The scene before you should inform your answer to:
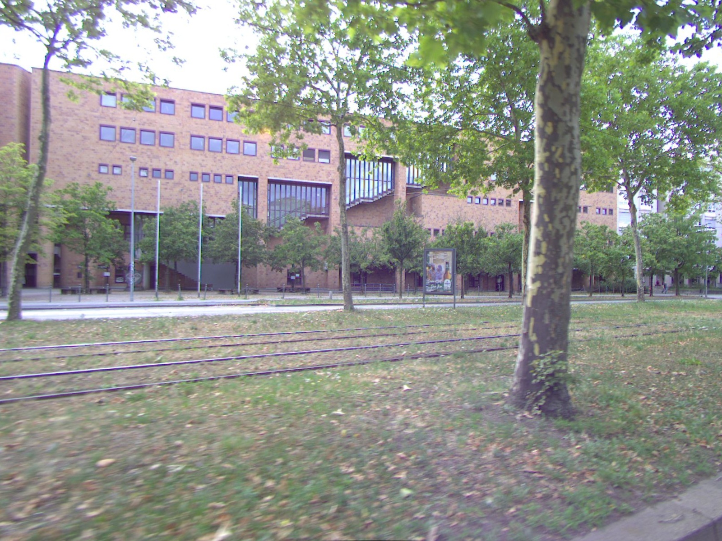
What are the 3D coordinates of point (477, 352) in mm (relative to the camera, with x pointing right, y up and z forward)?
(2107, -1422, 7923)

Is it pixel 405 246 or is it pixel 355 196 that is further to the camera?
pixel 355 196

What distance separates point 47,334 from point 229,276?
37907mm

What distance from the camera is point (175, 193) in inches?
1872

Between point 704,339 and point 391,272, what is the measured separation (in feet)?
132

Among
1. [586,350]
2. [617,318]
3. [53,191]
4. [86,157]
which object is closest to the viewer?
[586,350]

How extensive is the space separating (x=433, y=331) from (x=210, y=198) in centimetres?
4241

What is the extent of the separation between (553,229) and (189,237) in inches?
1512

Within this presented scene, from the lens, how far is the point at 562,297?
4.02 m

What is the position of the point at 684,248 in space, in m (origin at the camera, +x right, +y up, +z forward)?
(37.23, 2.41, 49.83)

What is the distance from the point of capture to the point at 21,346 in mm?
8705

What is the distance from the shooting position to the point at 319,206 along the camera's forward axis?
5339cm

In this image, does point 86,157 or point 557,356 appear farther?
point 86,157

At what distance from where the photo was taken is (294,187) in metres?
52.5

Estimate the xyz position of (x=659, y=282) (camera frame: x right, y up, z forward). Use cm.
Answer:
(4210, -164, 6112)

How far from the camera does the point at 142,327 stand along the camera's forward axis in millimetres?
11181

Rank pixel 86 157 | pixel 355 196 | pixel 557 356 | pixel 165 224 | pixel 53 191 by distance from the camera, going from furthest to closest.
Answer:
pixel 355 196, pixel 86 157, pixel 165 224, pixel 53 191, pixel 557 356

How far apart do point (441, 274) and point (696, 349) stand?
38.0 feet

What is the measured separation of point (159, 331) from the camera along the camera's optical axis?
11047 mm

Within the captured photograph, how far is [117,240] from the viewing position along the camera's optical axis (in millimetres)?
41652

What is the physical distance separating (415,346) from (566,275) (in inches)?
208

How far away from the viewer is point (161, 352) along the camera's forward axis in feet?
26.7
